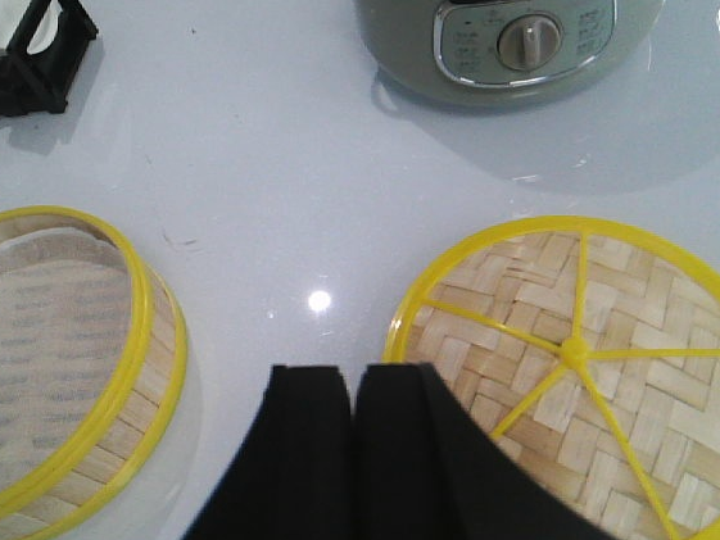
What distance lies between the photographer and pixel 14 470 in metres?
0.389

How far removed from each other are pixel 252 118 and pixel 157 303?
21.3 centimetres

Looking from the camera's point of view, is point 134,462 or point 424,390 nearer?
point 424,390

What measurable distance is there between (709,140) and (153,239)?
42.2 centimetres

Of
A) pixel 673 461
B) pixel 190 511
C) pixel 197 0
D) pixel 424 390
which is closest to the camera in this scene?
pixel 424 390

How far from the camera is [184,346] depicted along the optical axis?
1.436ft

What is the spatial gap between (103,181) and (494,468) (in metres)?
0.534

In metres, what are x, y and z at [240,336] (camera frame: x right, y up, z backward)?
(-0.084, -0.047, -0.443)

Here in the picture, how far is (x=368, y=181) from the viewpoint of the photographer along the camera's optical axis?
494 millimetres

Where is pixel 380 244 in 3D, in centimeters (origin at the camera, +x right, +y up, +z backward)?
(1.5, 1.9, -46.2)

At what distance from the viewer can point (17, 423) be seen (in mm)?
405

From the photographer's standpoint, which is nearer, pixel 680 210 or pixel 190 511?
pixel 190 511

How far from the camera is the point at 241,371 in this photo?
429 millimetres

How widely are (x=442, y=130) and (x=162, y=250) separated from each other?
243 mm

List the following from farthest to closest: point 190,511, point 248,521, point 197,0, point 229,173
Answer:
point 197,0 > point 229,173 > point 190,511 > point 248,521

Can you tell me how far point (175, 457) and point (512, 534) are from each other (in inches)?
14.68

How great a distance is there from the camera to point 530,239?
414mm

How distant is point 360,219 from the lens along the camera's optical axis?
1.563 ft

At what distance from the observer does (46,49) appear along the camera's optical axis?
23.41 inches

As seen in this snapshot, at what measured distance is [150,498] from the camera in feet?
1.301

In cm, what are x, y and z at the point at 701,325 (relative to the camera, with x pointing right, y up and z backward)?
(19.0, -3.0, -36.2)

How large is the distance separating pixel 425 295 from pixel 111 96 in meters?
0.393

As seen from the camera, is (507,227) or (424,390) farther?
(507,227)
